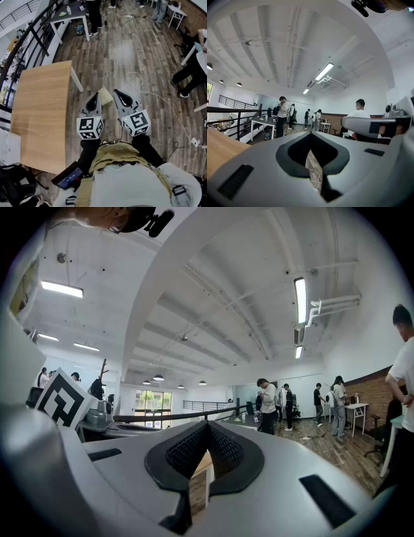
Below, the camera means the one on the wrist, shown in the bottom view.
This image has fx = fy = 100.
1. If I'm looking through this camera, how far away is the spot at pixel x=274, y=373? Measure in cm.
476.8
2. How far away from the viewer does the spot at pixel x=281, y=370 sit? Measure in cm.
450.7
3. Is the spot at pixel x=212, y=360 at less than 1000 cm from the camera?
yes
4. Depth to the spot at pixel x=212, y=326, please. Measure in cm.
315.7
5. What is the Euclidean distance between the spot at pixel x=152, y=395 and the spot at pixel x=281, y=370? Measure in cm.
798.6
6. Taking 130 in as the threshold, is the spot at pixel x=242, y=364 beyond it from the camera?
yes
